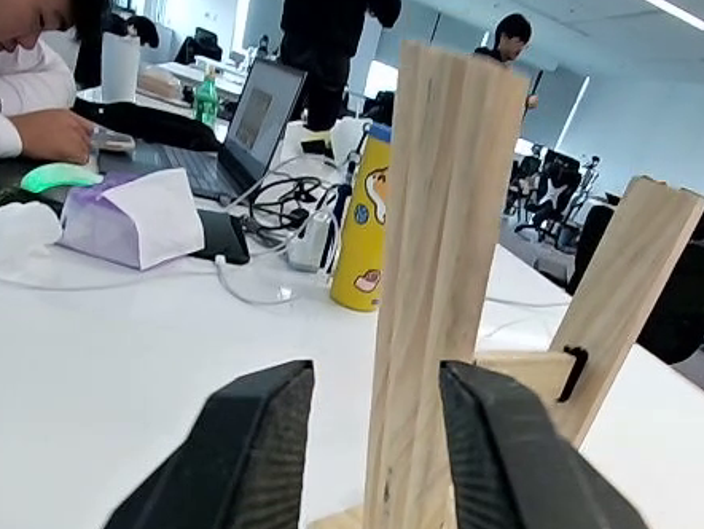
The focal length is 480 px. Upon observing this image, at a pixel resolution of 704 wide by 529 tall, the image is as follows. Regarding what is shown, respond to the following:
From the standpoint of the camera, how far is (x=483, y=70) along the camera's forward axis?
0.121m

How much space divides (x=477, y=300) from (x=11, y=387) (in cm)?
32.5

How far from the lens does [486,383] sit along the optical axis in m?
0.077

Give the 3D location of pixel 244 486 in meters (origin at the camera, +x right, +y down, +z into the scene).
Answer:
(-0.014, 0.028, 0.058)

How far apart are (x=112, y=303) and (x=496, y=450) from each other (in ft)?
1.527

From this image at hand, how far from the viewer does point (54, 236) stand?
1.567 ft

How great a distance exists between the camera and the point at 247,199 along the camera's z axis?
90.3 centimetres

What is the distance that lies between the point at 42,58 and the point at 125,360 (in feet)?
3.163

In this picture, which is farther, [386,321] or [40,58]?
[40,58]

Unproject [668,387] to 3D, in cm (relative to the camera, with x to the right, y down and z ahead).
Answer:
(46.0, 17.8, 66.7)

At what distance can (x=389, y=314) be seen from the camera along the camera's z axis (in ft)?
0.502

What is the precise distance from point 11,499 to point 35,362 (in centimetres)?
13.1

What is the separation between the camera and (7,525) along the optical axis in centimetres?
22.6

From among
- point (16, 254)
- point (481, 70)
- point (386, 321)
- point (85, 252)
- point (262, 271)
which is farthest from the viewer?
point (262, 271)

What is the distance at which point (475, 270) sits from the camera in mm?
135

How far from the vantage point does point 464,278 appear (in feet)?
0.442

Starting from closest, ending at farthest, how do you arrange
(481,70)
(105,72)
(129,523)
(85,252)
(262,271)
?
(129,523) → (481,70) → (85,252) → (262,271) → (105,72)

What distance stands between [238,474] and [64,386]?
1.101 ft

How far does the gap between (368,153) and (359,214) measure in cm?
6.7

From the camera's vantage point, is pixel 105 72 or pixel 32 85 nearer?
pixel 32 85

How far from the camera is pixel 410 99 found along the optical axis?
134mm

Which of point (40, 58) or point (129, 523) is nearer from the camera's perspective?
point (129, 523)

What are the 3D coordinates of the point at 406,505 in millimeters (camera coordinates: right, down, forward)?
(22, 95, 178)
